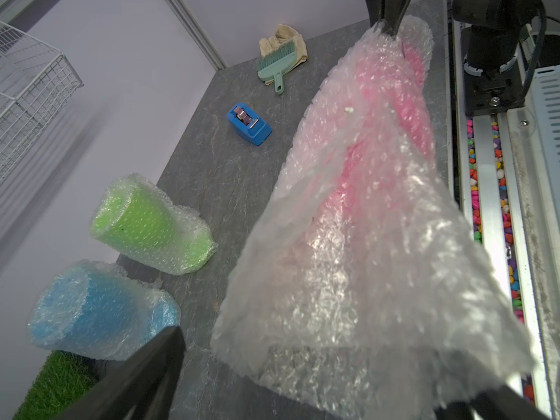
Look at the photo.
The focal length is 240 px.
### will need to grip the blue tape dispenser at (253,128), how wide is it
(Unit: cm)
Probably around 5.9 centimetres.

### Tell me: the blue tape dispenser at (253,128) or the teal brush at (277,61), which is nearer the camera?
The blue tape dispenser is closer.

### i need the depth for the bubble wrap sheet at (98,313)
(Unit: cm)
Its depth is about 30.4 centimetres.

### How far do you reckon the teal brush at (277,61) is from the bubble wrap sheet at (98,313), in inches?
They're about 25.7 inches apart.

